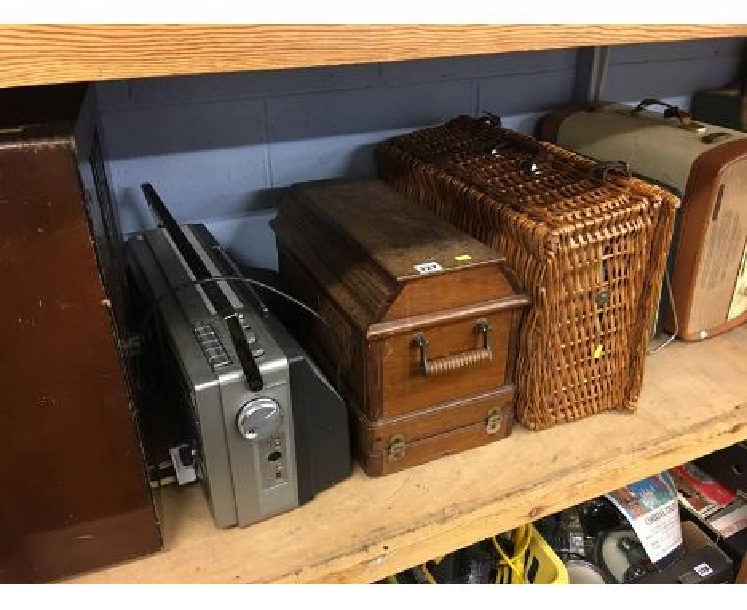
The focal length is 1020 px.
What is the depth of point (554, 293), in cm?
158.1
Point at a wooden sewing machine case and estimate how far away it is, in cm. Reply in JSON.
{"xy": [401, 318], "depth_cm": 149.8}
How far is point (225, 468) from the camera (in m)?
1.476
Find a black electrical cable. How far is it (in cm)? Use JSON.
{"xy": [241, 281], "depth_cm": 166.5}
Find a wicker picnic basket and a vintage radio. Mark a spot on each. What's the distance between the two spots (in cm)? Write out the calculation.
Wicker picnic basket: pixel (551, 254), depth ≈ 154.2 cm
Vintage radio: pixel (229, 380), depth ≈ 142.3 cm
Gap across the image ≈ 50.4 cm
Depth gap = 154.2 - 142.3 = 11.9 cm
Distance = √(gap across the image² + depth gap²) = √(50.4² + 11.9²) = 51.8 cm
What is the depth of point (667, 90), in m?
2.363
